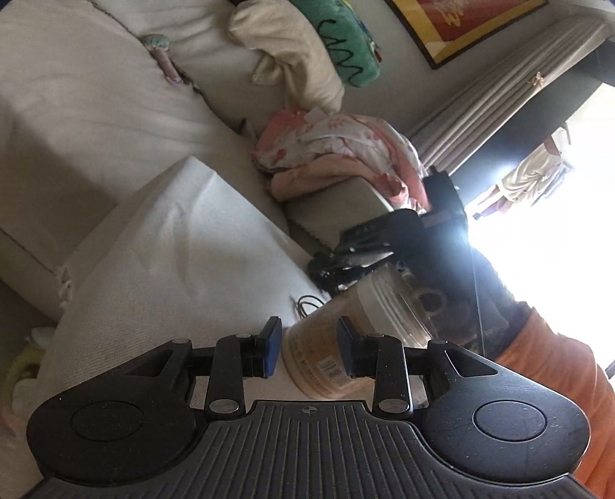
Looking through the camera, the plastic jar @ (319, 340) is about 7.8 inches away.
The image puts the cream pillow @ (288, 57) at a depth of 26.8 inches.
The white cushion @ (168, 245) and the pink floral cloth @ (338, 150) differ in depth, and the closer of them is the white cushion.
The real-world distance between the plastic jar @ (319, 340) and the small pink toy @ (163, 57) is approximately 31.5 inches.
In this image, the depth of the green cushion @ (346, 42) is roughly 27.6 inches.
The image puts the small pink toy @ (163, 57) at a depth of 22.4 inches.
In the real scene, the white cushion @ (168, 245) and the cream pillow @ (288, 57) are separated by 29.3 inches, point to point.
